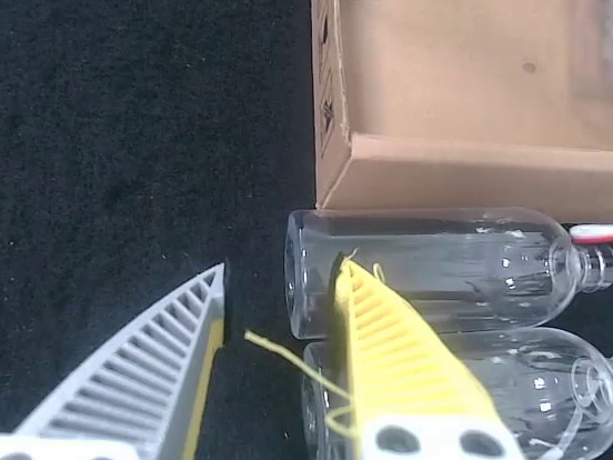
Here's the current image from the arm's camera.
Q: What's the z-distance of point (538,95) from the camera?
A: 10 in
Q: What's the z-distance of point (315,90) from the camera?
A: 9 in
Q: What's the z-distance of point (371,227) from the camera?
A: 6 in
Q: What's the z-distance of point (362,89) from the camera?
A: 9 in
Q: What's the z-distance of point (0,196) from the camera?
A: 8 in
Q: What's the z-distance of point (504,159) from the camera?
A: 7 in
